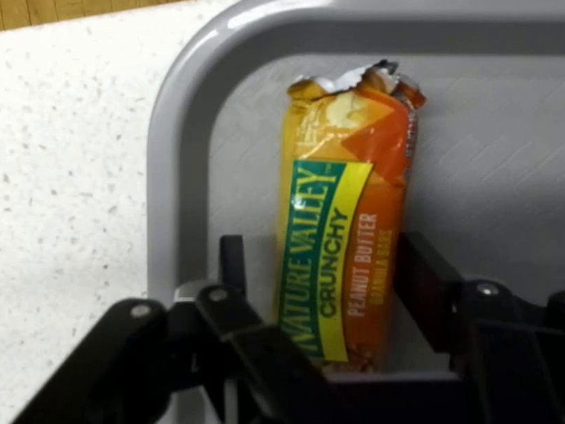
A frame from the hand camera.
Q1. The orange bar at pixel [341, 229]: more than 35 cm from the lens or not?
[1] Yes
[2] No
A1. 2

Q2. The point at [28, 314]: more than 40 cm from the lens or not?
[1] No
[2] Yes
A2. 1

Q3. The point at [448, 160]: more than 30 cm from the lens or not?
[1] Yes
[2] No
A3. 2

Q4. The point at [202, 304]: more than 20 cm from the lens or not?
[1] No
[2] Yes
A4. 1

